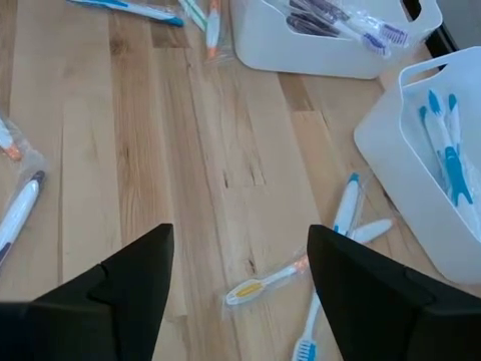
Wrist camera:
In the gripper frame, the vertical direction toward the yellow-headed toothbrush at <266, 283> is down.
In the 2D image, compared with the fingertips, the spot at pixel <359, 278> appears lower.
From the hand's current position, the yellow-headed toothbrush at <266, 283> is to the right.
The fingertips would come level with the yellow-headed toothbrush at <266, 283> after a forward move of 12.1 cm.
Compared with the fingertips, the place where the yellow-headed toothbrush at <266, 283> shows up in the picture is lower.
